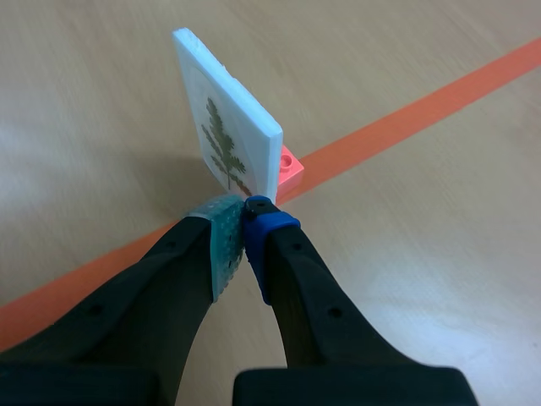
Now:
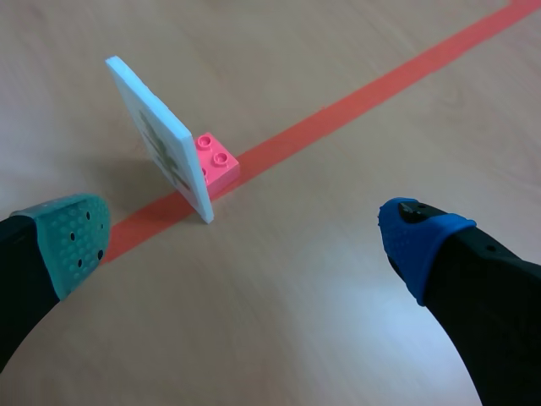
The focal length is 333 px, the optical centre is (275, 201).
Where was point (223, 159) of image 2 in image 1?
[287, 162]
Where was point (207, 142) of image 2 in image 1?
hidden
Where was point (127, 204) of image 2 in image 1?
[171, 207]
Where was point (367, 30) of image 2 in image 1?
[444, 26]
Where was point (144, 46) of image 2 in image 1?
[196, 33]
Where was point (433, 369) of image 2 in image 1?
out of view
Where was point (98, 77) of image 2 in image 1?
[146, 63]
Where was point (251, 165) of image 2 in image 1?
[314, 171]
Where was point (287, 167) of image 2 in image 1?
[355, 175]
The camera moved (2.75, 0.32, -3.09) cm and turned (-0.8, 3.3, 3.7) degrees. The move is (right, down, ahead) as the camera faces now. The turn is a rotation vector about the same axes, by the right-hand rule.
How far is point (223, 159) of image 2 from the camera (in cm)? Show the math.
Match in image 1: (287, 162)
Lens distortion: small
Without the rotation = (287, 162) rotated by (0.8, -3.3, -3.7) degrees = (265, 157)
Disparity in x = 265 - 223 = 42 px
Pixels from centre = 265 - 275 = -10 px
Depth = (focal length · move right - pixels from centre · move ahead) / disparity = (333 · 2.75 - (-10) · (-3.09)) / 42 = (915.75 - 30.9) / 42 = 884.85 / 42 = 21.1 cm
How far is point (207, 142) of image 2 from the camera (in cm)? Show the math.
Match in image 1: hidden, so can't triangulate
Depth by eye ≈ 21.8 cm
